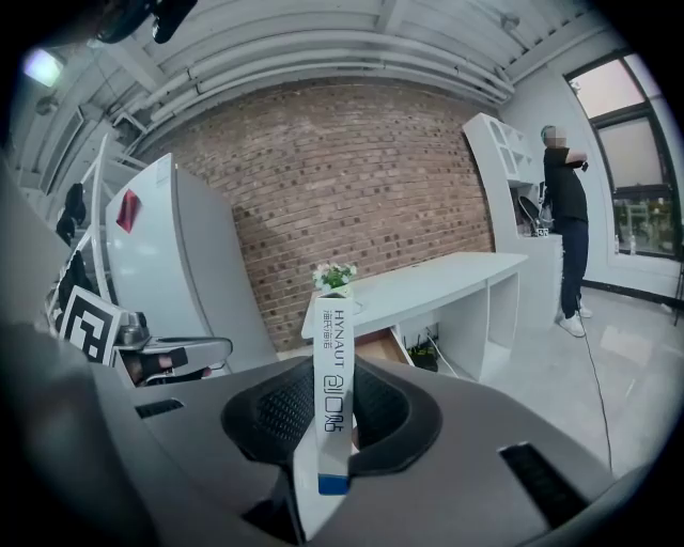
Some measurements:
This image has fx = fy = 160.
Question: Find the bandage box. Give the pixel, then the depth in cm.
Answer: [332, 385], 8.5 cm

